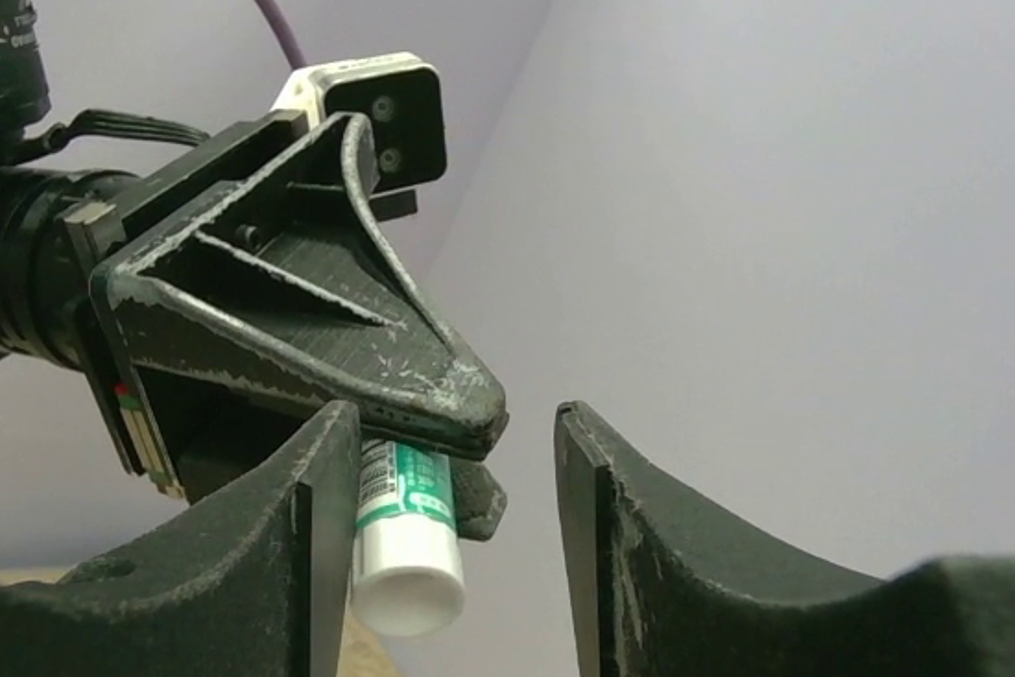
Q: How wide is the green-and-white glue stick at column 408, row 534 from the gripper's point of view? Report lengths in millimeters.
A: 17
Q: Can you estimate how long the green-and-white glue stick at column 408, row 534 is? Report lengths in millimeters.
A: 34
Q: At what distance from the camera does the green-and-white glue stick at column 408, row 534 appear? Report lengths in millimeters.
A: 135
